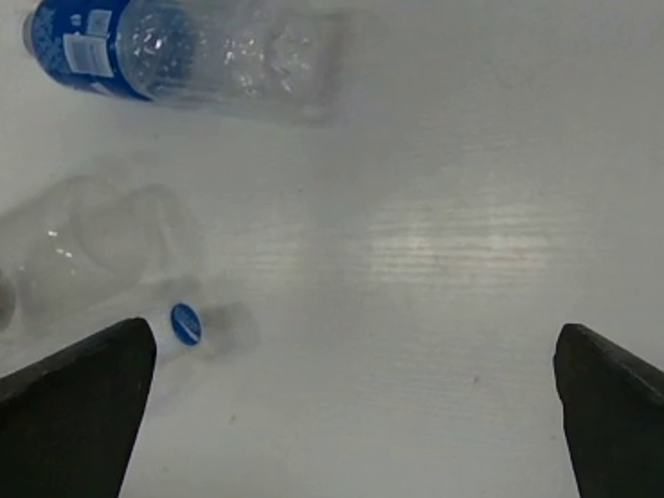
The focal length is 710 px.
Point (x=92, y=286) vs the blue-labelled bottle at (x=173, y=49), which is nearer the lens? Answer in a sentence. Answer: Of the two, point (x=92, y=286) and the blue-labelled bottle at (x=173, y=49), the one nearest the camera is the blue-labelled bottle at (x=173, y=49).
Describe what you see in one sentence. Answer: Clear plastic bottles, one with a blue label, lie on a pale surface, with two dark gripper fingers at the lower corners.
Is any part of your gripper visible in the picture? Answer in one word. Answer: Yes
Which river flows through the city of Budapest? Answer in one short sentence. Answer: The Danube flows through Budapest.
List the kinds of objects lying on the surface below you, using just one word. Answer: Bottles
